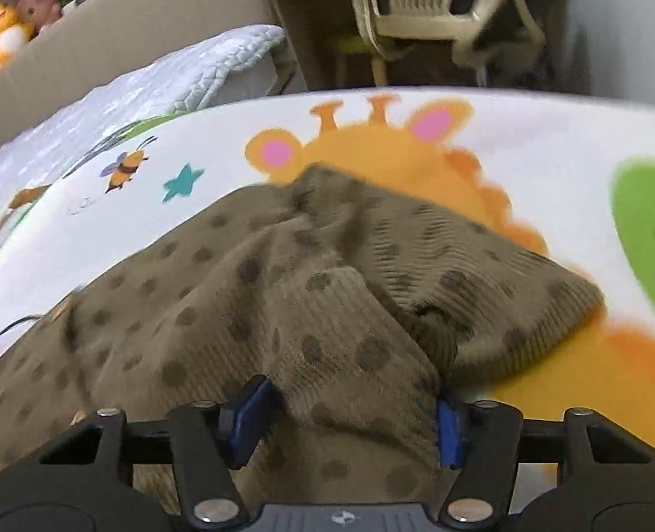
Where in the image can you see a beige chair? (425,14)
From this vantage point, how far off is the spot at pixel (341,264)? 14.5 cm.
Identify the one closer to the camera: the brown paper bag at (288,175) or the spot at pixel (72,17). Not in view.
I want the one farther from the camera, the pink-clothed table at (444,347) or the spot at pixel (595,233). No pink-clothed table visible.
Is there a cartoon-print play mat in view? Yep.
Estimate, in the real 3D scene, the distance from the brown knitted sweater at (246,285) to the spot at pixel (353,106). 22.3 cm.
